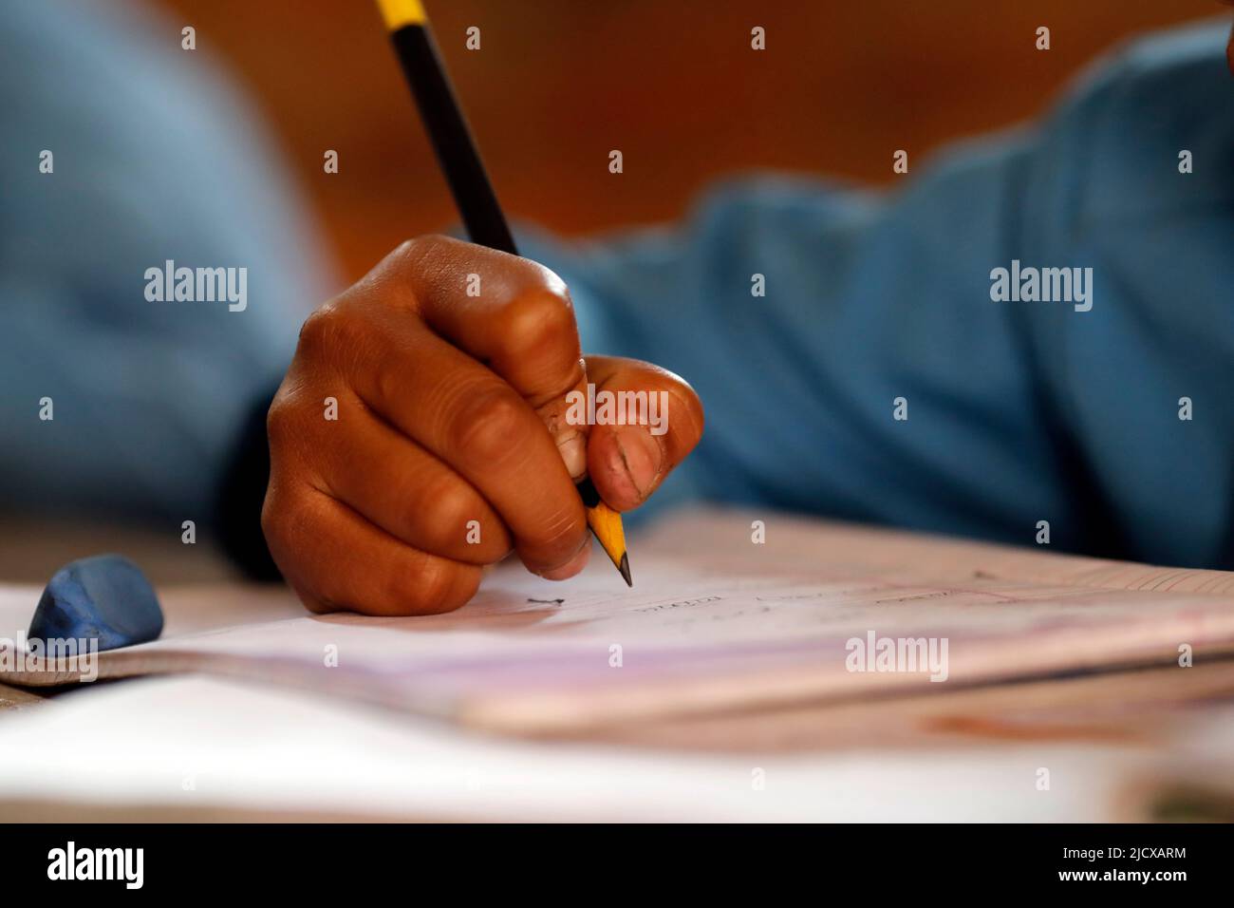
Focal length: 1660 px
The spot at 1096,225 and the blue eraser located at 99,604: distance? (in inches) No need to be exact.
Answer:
10
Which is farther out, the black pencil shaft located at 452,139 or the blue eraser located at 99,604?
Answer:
black pencil shaft
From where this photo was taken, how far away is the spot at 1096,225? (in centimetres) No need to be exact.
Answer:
39
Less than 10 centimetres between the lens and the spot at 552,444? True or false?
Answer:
false
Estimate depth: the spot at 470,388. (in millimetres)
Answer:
241
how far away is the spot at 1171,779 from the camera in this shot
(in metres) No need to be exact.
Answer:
0.18
